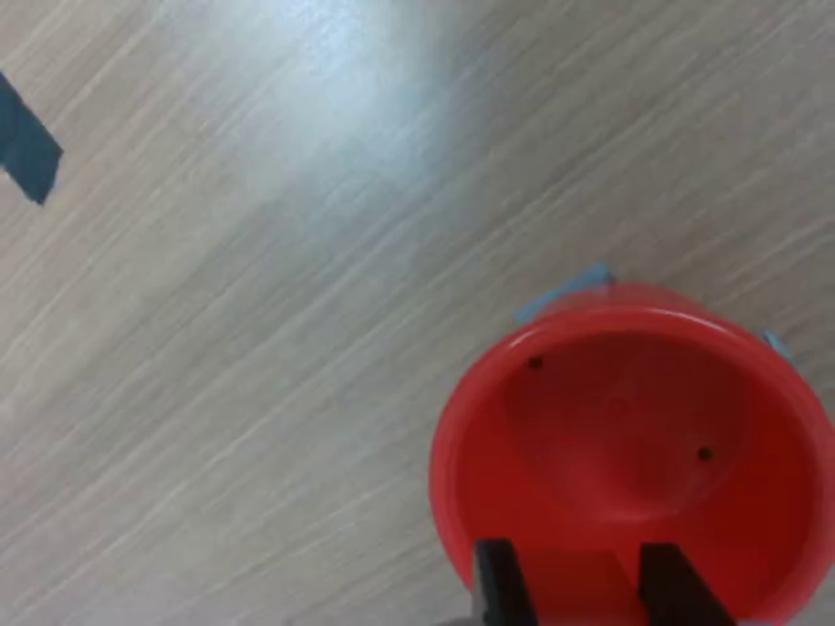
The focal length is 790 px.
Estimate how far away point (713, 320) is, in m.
0.182
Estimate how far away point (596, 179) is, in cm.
24.7
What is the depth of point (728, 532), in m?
0.238
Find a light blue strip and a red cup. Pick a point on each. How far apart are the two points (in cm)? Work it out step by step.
Light blue strip: at (598, 274), depth ≈ 25.4 cm
Red cup: at (630, 420), depth ≈ 25.8 cm
Difference across the image ≈ 4.8 cm
Depth difference = 25.8 - 25.4 = 0.4 cm
Total distance = sqrt(difference across the image^2 + depth difference^2) = sqrt(4.8^2 + 0.4^2) = 4.8 cm
